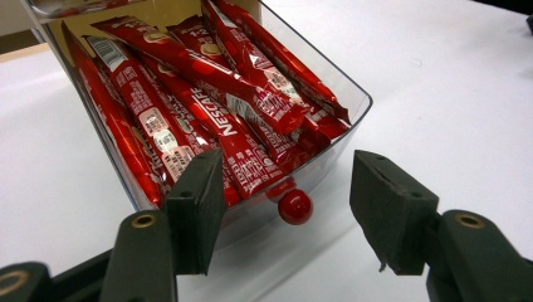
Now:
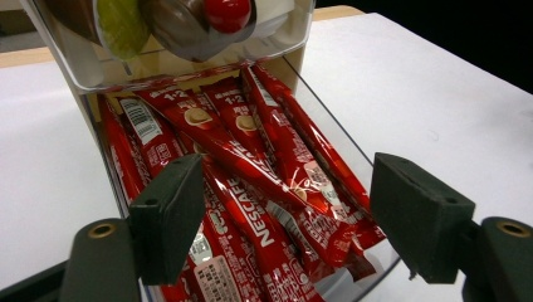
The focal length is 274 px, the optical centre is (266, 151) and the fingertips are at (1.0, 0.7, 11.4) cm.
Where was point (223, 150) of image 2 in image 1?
[180, 58]
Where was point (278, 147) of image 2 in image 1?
[238, 60]
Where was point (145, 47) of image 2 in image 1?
out of view
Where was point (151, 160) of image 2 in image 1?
[119, 82]
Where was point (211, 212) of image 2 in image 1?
[178, 117]
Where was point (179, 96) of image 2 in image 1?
[139, 24]
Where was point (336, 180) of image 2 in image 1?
[295, 81]
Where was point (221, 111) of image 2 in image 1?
[186, 42]
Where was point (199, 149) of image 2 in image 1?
[163, 68]
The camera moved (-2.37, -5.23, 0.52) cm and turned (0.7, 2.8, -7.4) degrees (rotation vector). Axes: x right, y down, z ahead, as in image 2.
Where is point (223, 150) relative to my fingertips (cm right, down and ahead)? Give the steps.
In image 1: (180, 58)
Lens distortion: small
With the camera's turn undone = (180, 58) rotated by (-0.7, -2.8, 7.4) degrees = (178, 49)
Shift in y = 49 - 150 = -101 px
Pixels from centre = 49 - 151 = -102 px
Depth = (focal length * move down - pixels from centre * move ahead) / shift = (274 * (-5.23) - (-102) * 0.52) / (-101) = (-1433.02 - (-53.04)) / (-101) = -1379.98 / (-101) = 13.7 cm
Right of the camera = (x - centre x) * depth / focal length = (223 - 266) * 13.7 / 274 = -2.1 cm
Down from the camera = (y - centre y) * depth / focal length = (150 - 151) * 13.7 / 274 = 0.0 cm
Offset = (right, down, depth) - fingertips = (-2.1, 0.0, 13.7) - (1.0, 0.7, 11.4) = (-3.1, -0.7, 2.3) cm
Would the fingertips close on that exact spot? no
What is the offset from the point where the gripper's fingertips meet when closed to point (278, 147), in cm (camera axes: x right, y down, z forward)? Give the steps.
In image 1: (238, 60)
Lens distortion: small
With the camera's turn undone = (238, 60) rotated by (-0.7, -2.8, 7.4) degrees = (236, 60)
Shift in y = 60 - 147 = -87 px
Pixels from centre = 60 - 151 = -91 px
Depth = (focal length * move down - pixels from centre * move ahead) / shift = (274 * (-5.23) - (-91) * 0.52) / (-87) = (-1433.02 - (-47.32)) / (-87) = -1385.7 / (-87) = 15.9 cm
Right of the camera = (x - centre x) * depth / focal length = (278 - 266) * 15.9 / 274 = 0.7 cm
Down from the camera = (y - centre y) * depth / focal length = (147 - 151) * 15.9 / 274 = -0.2 cm
Offset = (right, down, depth) - fingertips = (0.7, -0.2, 15.9) - (1.0, 0.7, 11.4) = (-0.3, -0.9, 4.5) cm
Would the fingertips close on that exact spot? no
